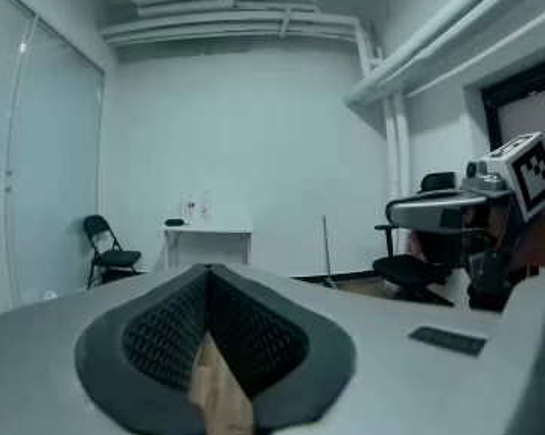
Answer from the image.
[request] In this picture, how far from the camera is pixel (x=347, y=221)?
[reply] Around 2806 millimeters
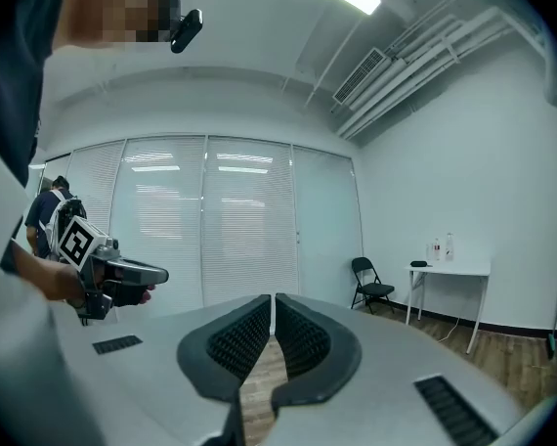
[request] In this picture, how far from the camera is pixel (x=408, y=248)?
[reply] Around 1591 millimeters
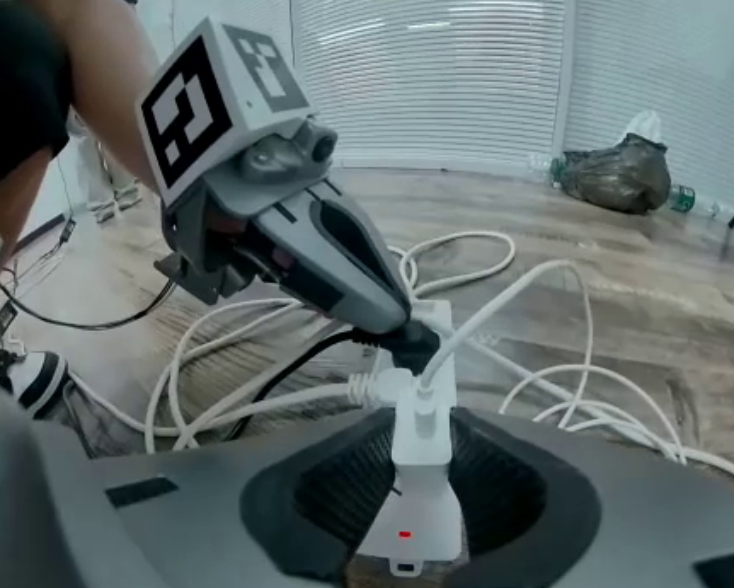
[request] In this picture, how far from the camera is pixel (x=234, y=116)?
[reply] Around 92 millimeters
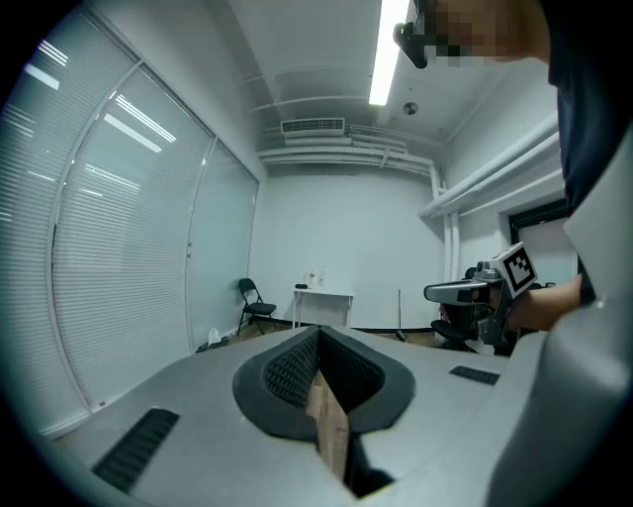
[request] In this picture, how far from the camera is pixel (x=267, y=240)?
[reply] Around 2523 millimeters
